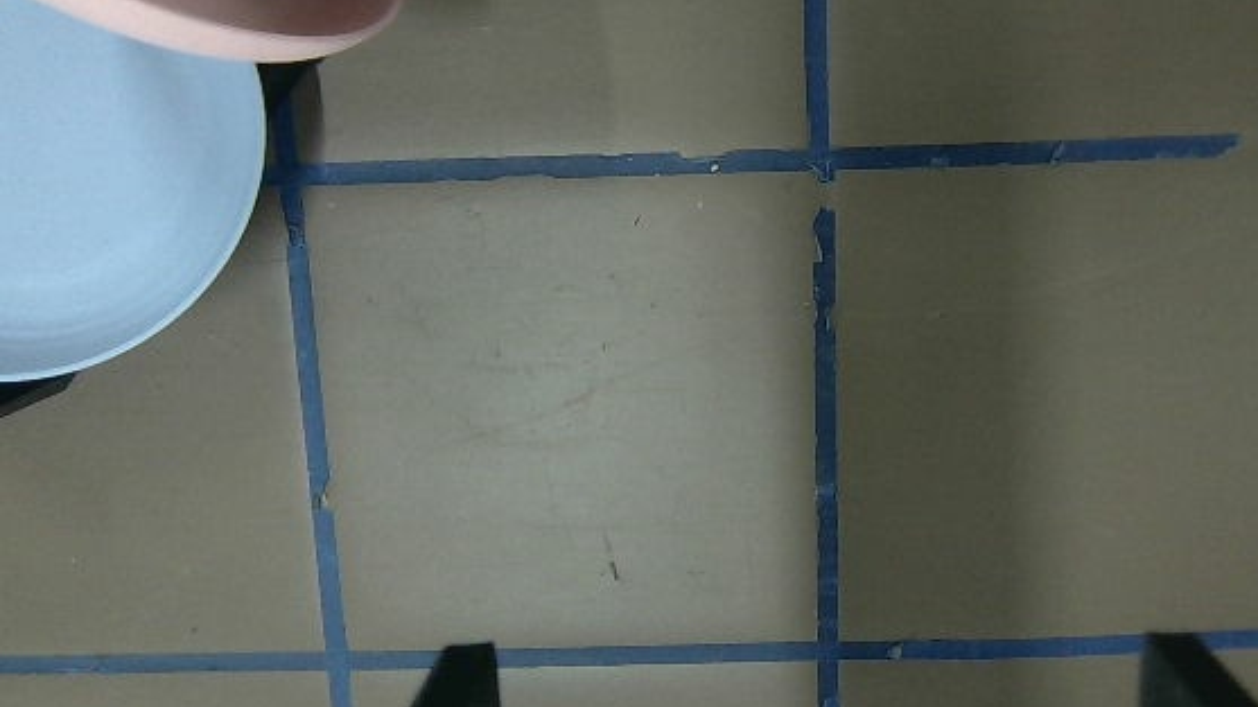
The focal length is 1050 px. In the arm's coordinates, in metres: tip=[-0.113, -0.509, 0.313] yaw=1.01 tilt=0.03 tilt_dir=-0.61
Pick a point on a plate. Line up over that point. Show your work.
Plate: pixel (132, 143)
Going straight down, the gripper lands at: (761, 312)
Error right in the picture ≈ -0.267 m
Error up in the picture ≈ 0.084 m
Picture right, in the arm's axes = (cos(yaw), sin(yaw)) = (cos(1.01), sin(1.01)) = (0.532, 0.847)
Picture up, in the arm's axes = (-sin(yaw), cos(yaw)) = (-0.847, 0.532)
Move = error right * picture right + error up * picture up = -0.267 * (0.532, 0.847) + 0.084 * (-0.847, 0.532) = (-0.213, -0.181) m
Goal = tip + move = (-0.113, -0.509) + (-0.213, -0.181) = (-0.326, -0.690) m
Distance to move = sqrt((-0.213)^2 + (-0.181)^2) = 0.280 m
Lined up to begin with (within 0.02 m)? 0.280 >= 0.02, so no
